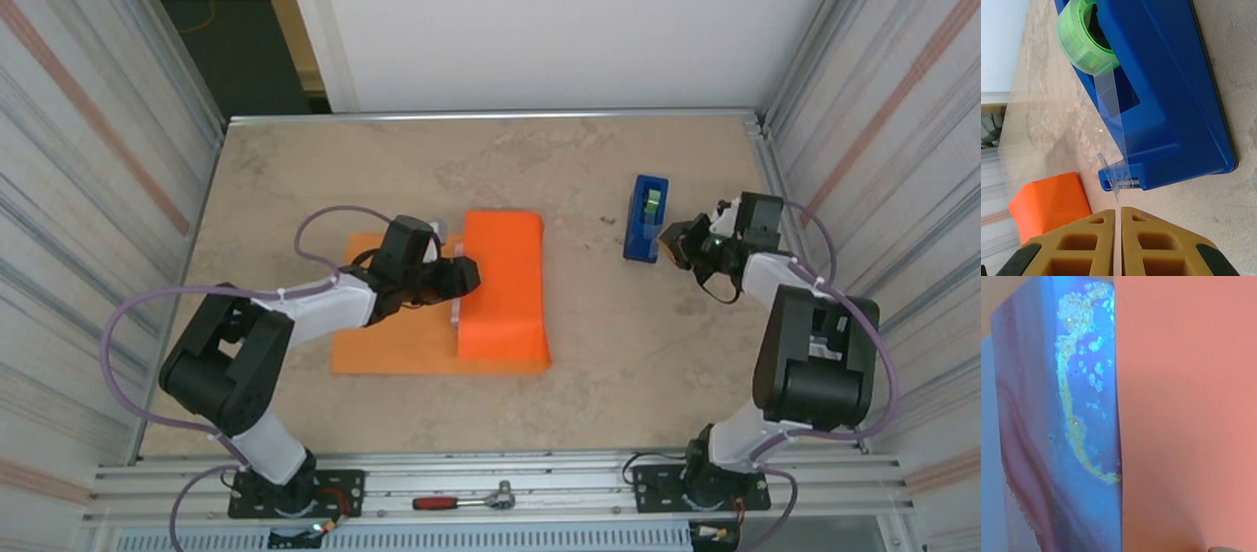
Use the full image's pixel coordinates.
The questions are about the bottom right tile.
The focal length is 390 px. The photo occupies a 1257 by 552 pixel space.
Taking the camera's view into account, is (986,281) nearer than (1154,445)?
No

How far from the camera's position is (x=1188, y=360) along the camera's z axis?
95mm

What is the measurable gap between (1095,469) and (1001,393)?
31 millimetres

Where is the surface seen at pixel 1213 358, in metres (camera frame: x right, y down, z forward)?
(0.024, -0.014, 0.101)

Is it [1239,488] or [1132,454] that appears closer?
[1132,454]

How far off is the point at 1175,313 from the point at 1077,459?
0.04 metres

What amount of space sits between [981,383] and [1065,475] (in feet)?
0.19

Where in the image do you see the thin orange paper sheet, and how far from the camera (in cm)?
[1244, 392], 10.8 cm

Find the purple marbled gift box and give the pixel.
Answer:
(1063, 490)

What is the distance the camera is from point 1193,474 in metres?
0.09

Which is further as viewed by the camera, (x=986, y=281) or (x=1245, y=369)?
(x=986, y=281)

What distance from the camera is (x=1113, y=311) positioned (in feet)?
0.27

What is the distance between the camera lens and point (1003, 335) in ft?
0.29

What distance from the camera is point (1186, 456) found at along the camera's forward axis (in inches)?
3.62

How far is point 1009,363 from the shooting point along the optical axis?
8.6 cm

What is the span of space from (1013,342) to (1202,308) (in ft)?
0.16

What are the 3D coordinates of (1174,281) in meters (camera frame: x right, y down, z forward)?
(0.013, -0.032, 0.095)

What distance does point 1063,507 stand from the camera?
7.1 cm

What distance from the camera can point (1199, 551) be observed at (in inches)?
3.62
